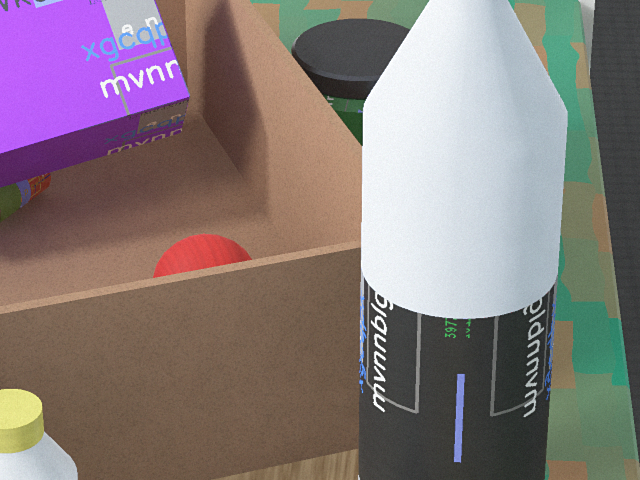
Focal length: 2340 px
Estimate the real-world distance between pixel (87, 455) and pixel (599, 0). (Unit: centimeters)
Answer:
255.2 centimetres
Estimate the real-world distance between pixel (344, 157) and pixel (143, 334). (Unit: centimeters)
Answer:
17.3 centimetres
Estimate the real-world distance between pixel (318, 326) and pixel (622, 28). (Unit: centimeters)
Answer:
242.7 centimetres
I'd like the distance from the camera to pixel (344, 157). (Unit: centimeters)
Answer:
Looks like 122.2 centimetres.
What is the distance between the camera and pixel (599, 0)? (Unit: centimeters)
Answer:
I'd say 358.1 centimetres.
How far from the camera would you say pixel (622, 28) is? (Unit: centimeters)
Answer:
About 349.8 centimetres from the camera.
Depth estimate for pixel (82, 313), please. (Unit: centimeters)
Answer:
It's about 109.0 centimetres away.
